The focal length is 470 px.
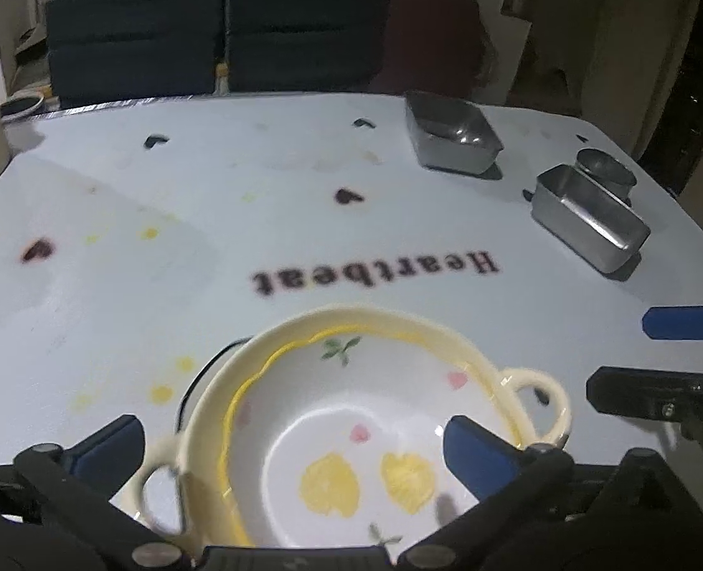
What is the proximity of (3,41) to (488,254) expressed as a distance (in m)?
2.146

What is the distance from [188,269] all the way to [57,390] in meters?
0.140

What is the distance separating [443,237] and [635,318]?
224 mm

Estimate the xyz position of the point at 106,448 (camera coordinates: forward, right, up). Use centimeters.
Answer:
(10.5, -6.4, -4.3)

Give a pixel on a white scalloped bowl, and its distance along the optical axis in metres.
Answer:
[345, 456], 0.231 metres

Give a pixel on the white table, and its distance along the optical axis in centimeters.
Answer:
(109, 294), 31.5 centimeters

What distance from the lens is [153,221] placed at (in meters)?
0.379

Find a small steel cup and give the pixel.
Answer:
[607,169]

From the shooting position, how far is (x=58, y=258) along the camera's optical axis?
32.9 cm

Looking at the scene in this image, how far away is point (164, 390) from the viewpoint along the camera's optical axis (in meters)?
0.273

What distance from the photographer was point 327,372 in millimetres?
249

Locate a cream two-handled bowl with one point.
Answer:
[538,400]

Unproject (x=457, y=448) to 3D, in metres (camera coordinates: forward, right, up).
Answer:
(0.133, 0.033, -0.049)

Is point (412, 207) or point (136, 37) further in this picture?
point (136, 37)

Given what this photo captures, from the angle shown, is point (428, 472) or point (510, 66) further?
point (510, 66)

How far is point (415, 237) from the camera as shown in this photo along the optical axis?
42.8cm

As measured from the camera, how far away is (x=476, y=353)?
25.4 centimetres

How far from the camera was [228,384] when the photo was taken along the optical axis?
0.703 feet

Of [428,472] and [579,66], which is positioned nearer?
[428,472]

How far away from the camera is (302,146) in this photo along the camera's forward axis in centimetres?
51.0

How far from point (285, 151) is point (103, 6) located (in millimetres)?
625
